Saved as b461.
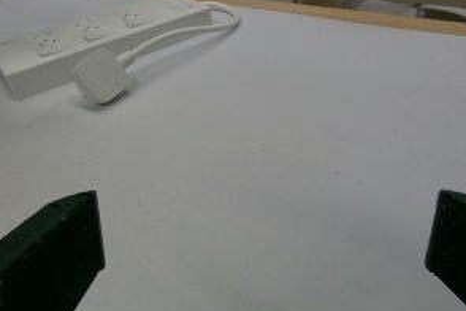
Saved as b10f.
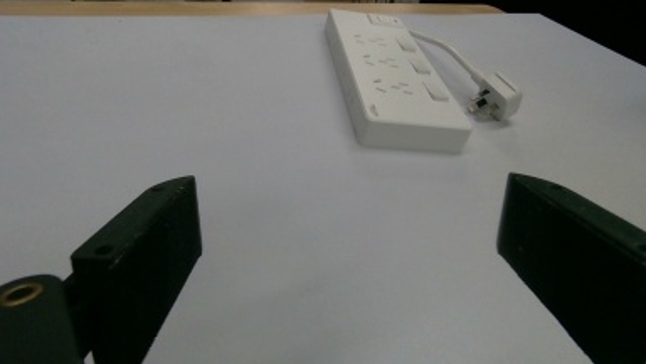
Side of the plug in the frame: right.
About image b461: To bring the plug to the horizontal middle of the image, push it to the right.
